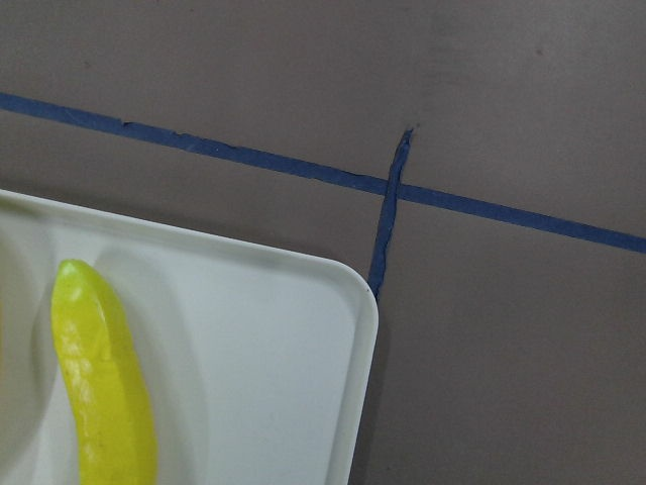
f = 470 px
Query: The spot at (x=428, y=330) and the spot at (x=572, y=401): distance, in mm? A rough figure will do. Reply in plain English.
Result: Roughly 102 millimeters.
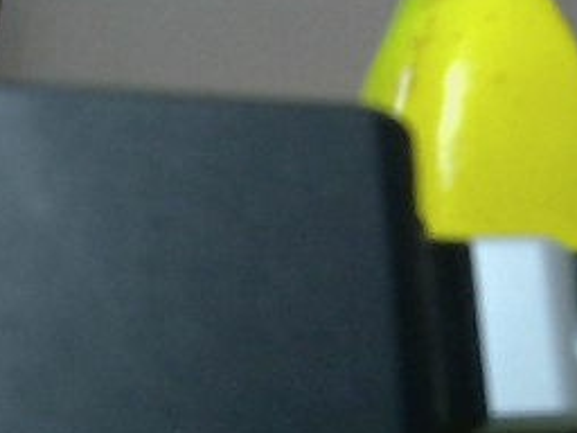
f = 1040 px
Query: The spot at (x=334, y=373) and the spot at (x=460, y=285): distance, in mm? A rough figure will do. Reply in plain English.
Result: Roughly 24 millimeters.
